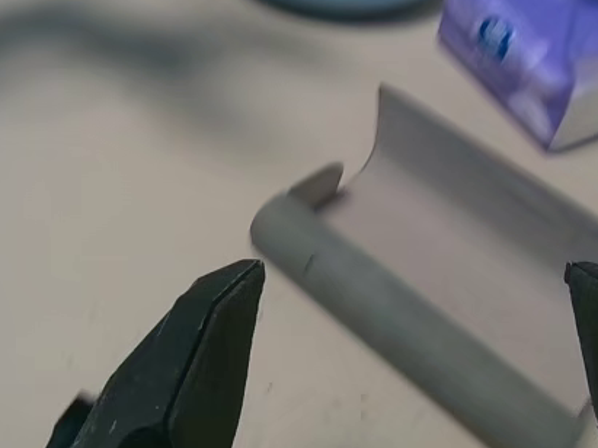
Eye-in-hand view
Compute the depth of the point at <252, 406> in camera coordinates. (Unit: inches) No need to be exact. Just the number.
8
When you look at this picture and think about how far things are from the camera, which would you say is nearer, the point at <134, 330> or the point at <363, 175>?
point at <134, 330>
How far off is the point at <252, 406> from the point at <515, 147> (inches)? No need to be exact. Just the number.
8
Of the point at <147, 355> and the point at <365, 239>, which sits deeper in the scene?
point at <365, 239>
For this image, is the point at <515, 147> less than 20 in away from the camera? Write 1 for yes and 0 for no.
1
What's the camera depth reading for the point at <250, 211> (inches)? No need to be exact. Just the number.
11
